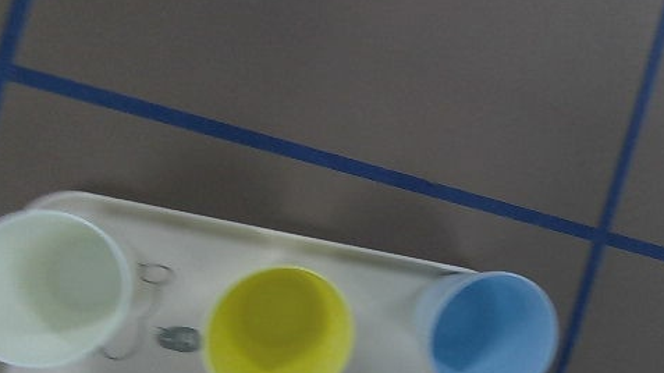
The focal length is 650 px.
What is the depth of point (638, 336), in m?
0.492
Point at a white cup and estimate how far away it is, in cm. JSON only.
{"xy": [52, 280], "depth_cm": 37.0}
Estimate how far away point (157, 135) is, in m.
0.392
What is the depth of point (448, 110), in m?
0.436
